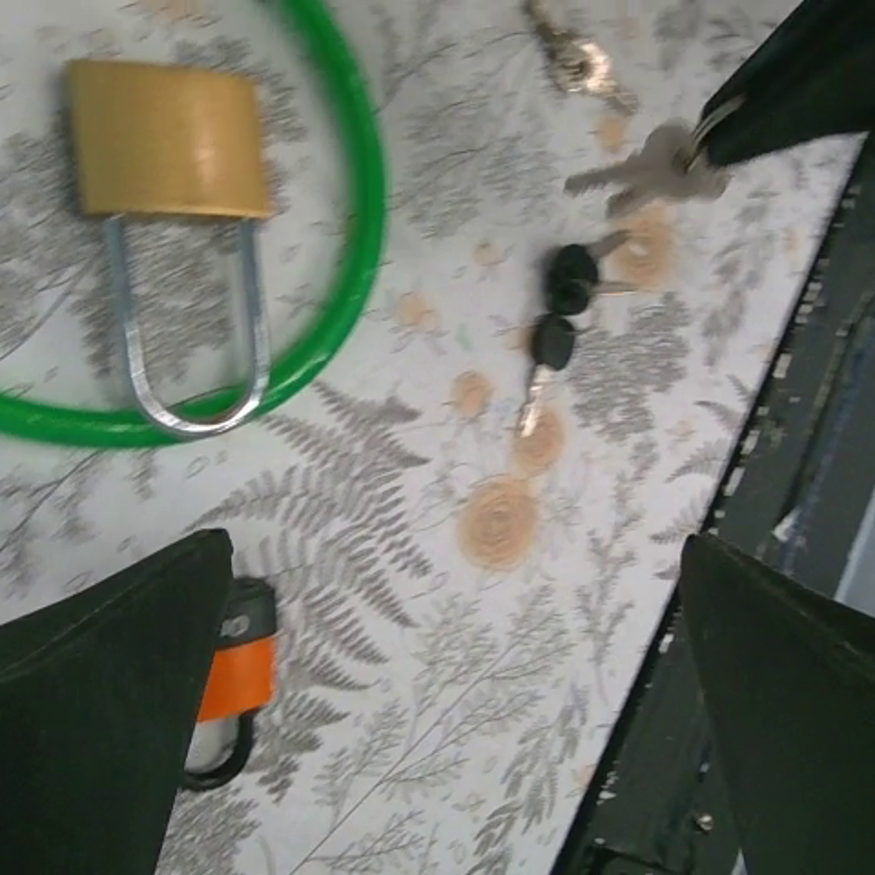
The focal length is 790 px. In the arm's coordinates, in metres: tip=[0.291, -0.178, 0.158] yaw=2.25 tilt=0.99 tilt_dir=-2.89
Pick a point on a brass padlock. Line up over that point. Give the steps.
Brass padlock: at (164, 119)
Where the gripper would land: (237, 495)
Error right in the image ≈ -0.029 m
Error up in the image ≈ 0.117 m
Image right, in the arm's axes = (cos(yaw), sin(yaw)) = (cos(2.25), sin(2.25)) = (-0.628, 0.778)
Image up, in the arm's axes = (-sin(yaw), cos(yaw)) = (-0.778, -0.628)
Move = error right × image right + error up × image up = -0.029 × (-0.628, 0.778) + 0.117 × (-0.778, -0.628) = (-0.073, -0.096) m
Target = tip + move = (0.291, -0.178) + (-0.073, -0.096) = (0.218, -0.274) m
Distance to move = √((-0.073)² + (-0.096)²) = 0.121 m
Lined up to begin with (within 0.02 m)? 0.121 ≥ 0.02, so no
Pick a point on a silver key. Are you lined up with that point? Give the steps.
Silver key: at (578, 59)
Where the gripper would land: (237, 495)
Error right in the image ≈ 0.144 m
Error up in the image ≈ 0.185 m
Image right, in the arm's axes = (cos(yaw), sin(yaw)) = (cos(2.25), sin(2.25)) = (-0.628, 0.778)
Image up, in the arm's axes = (-sin(yaw), cos(yaw)) = (-0.778, -0.628)
Move = error right × image right + error up × image up = 0.144 × (-0.628, 0.778) + 0.185 × (-0.778, -0.628) = (-0.234, -0.004) m
Target = tip + move = (0.291, -0.178) + (-0.234, -0.004) = (0.057, -0.182) m
Distance to move = √((-0.234)² + (-0.004)²) = 0.234 m
Lined up (within 0.02 m)? 0.234 ≥ 0.02, so no
